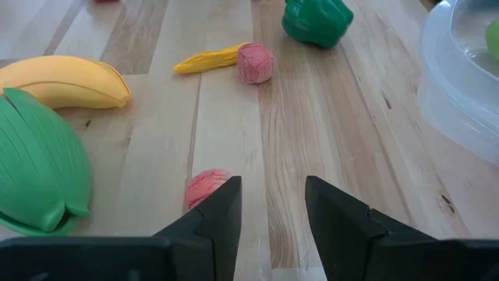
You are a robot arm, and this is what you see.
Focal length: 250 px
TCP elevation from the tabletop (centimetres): 3.8
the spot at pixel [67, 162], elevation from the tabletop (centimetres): 2.8
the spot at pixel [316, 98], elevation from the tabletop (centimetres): 0.0
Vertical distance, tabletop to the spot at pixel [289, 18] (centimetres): 2.4
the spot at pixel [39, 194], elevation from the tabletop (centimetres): 3.1
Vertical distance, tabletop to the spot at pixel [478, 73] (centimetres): 5.6
